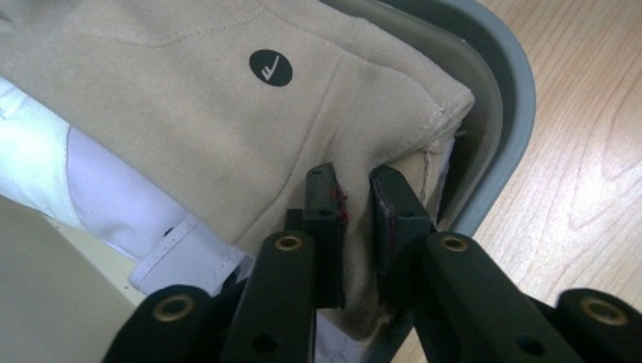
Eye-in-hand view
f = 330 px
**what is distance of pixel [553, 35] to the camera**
0.173 m

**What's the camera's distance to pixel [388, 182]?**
0.091 m

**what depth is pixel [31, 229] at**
0.202 m

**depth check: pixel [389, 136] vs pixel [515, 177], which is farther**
pixel [515, 177]

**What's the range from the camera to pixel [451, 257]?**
0.066 m

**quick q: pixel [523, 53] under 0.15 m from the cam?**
yes

